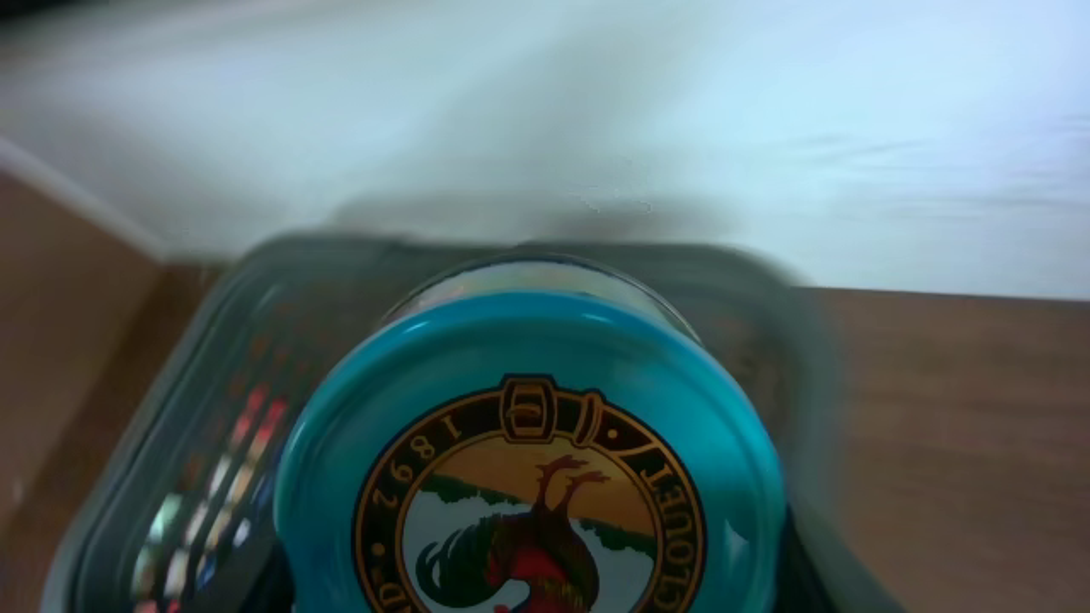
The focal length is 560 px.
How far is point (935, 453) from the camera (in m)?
0.448
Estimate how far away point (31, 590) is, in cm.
72.3
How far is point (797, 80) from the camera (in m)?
0.354
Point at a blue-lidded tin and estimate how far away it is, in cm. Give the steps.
Location: (532, 469)
Endpoints: (292, 435), (767, 435)
Apparent size = 767 - 292 = 475 px
True size ≈ 6.4 cm
Distance = focal length × true size / apparent size = 560 × 6.4 / 475 = 7.5 cm
